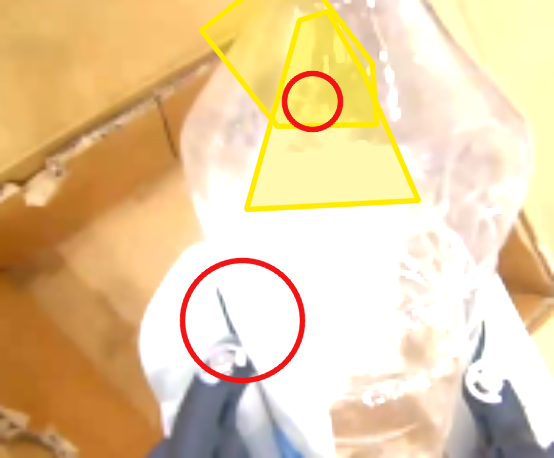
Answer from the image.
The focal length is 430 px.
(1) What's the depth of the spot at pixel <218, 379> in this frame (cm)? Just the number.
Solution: 9.1
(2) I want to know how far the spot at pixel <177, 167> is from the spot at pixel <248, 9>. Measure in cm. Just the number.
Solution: 17.6
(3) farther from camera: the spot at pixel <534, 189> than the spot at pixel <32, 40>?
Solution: Yes
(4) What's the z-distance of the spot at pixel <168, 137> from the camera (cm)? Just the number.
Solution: 29.5
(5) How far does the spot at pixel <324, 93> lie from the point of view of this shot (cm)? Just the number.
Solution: 7.2
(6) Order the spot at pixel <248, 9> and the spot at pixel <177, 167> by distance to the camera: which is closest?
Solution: spot at pixel <248, 9>
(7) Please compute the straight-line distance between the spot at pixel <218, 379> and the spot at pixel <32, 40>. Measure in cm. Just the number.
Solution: 15.4
